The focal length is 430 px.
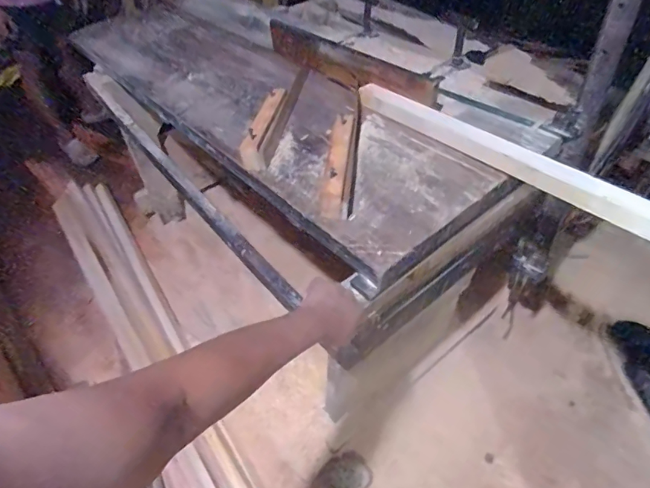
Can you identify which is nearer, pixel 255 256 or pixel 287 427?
pixel 255 256

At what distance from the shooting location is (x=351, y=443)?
4.038ft

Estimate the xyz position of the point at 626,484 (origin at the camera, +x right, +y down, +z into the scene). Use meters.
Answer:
(0.870, 0.695, 1.247)

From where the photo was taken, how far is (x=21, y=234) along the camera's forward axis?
53.85 inches

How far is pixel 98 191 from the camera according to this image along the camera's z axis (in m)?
1.798

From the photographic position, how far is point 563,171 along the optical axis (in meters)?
0.778

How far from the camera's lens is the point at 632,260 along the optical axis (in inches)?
61.20

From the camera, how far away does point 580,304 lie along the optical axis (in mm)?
1568

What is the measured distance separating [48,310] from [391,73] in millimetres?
1346

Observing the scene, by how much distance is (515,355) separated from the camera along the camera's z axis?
147.8 centimetres

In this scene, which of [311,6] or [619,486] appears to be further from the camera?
[311,6]

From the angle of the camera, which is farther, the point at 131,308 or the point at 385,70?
the point at 131,308

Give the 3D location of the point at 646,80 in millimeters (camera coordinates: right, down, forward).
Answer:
(663, -339, 892)

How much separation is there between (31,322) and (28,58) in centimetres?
108.6

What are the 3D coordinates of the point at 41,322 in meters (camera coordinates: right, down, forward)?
(-0.954, 0.264, 1.455)

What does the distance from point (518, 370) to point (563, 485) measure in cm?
34.2

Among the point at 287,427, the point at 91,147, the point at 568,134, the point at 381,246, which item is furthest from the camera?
the point at 91,147

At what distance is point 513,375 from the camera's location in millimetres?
1442

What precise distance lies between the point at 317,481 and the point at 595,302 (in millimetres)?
1168

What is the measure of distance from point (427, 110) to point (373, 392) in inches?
32.18

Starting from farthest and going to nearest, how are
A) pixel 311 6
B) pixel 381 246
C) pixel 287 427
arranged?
pixel 311 6 > pixel 287 427 > pixel 381 246

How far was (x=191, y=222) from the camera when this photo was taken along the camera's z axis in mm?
1747

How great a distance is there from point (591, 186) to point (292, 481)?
102.0 centimetres
